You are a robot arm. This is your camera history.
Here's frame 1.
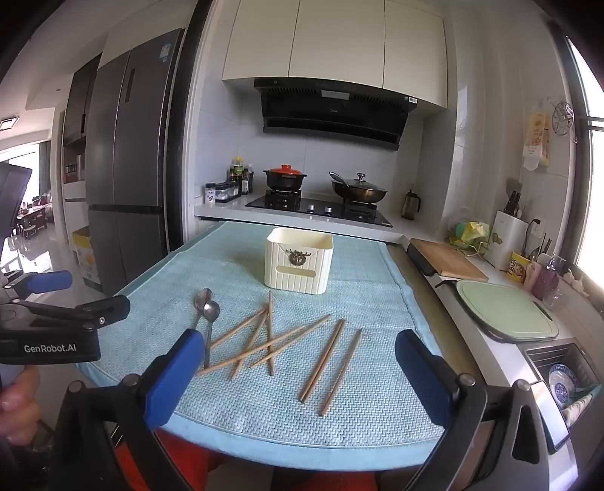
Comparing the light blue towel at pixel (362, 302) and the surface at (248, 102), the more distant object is the surface at (248, 102).
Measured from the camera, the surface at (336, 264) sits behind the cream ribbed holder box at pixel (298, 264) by 21.8 cm.
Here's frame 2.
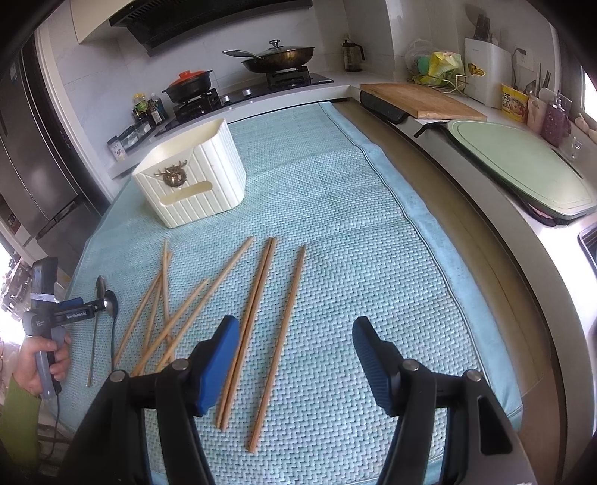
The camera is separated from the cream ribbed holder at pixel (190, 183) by 31.2 cm.
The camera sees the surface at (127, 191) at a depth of 58.6 cm.
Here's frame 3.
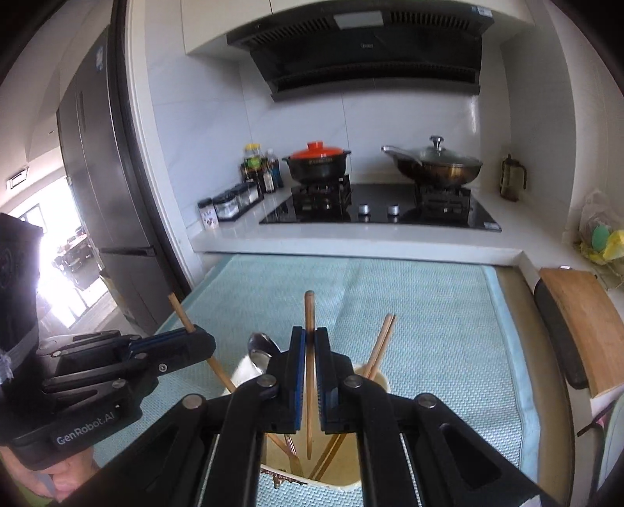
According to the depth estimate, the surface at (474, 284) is 45.3 cm from the camera.
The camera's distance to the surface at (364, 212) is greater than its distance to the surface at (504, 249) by 23.0 cm.
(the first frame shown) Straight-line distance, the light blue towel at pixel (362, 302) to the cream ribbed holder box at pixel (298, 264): 19.3 cm.
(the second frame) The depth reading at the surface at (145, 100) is 85.0 cm.
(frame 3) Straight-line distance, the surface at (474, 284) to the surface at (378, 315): 24.9 cm.
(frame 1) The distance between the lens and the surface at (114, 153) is 95.5 cm.
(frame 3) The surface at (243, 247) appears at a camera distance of 72.1 cm.
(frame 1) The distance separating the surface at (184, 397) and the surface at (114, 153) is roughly 144.8 cm.
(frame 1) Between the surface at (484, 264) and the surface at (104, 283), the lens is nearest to the surface at (484, 264).
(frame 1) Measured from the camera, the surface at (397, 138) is 123.5 cm away.
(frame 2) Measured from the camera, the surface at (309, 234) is 29.9 cm away.
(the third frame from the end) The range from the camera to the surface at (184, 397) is 27.4 cm.
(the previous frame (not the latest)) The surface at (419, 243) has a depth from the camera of 25.2 cm.
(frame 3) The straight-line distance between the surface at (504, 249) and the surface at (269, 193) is 98.5 cm.
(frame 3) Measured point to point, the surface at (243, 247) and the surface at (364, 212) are 38.1 cm apart.
